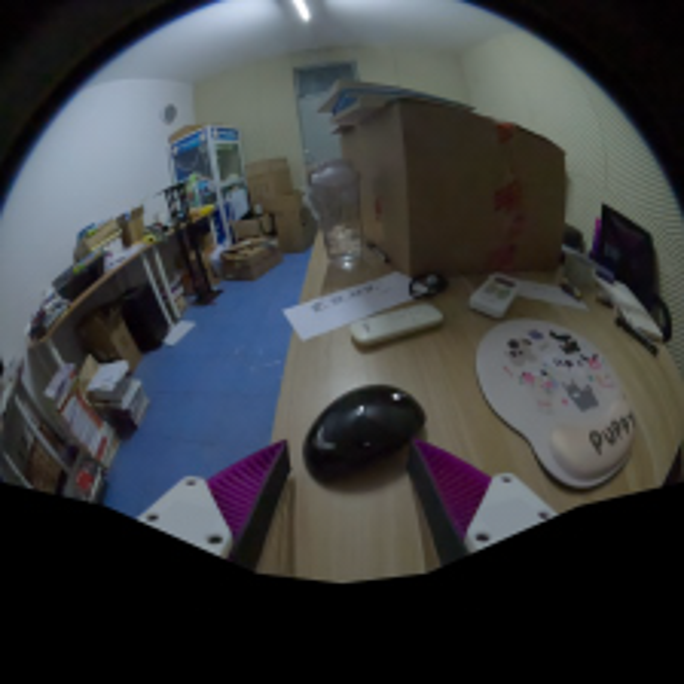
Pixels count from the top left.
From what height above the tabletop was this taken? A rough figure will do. 197mm
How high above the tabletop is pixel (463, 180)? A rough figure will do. 179mm
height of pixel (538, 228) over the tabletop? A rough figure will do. 102mm
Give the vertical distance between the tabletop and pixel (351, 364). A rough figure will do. 0mm
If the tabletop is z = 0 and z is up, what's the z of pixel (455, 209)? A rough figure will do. 127mm
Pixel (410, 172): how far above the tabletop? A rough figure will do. 188mm
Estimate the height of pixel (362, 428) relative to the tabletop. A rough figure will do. 30mm
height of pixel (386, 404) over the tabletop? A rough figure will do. 32mm
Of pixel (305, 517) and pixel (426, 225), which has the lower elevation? Pixel (305, 517)
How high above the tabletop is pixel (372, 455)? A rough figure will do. 17mm
